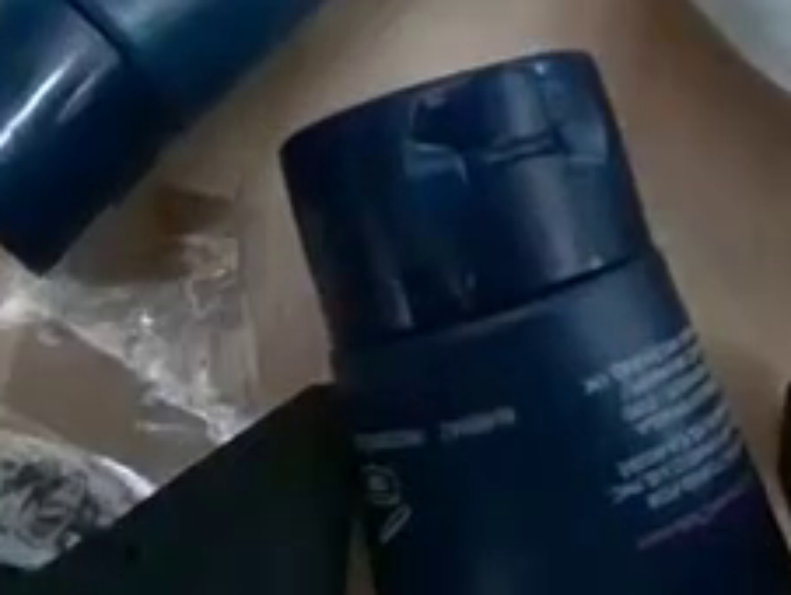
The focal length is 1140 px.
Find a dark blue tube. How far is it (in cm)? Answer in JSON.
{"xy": [586, 467], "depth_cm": 8.2}
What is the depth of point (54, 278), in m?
0.104
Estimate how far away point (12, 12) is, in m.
0.082
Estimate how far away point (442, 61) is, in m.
0.107
